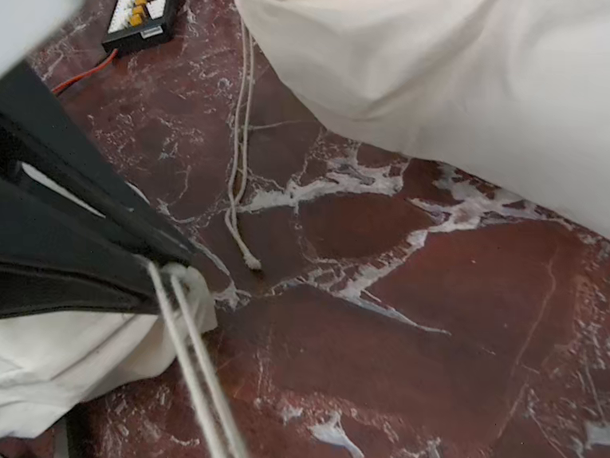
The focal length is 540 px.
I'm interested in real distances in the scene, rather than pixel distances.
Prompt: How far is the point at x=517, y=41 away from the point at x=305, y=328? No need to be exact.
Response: 159 mm.

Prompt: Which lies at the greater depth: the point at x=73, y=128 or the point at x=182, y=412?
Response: The point at x=182, y=412.

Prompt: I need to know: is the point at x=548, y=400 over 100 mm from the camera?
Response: Yes.

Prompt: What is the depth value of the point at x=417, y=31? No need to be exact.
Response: 252 mm.

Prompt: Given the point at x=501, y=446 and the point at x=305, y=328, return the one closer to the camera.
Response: The point at x=501, y=446.

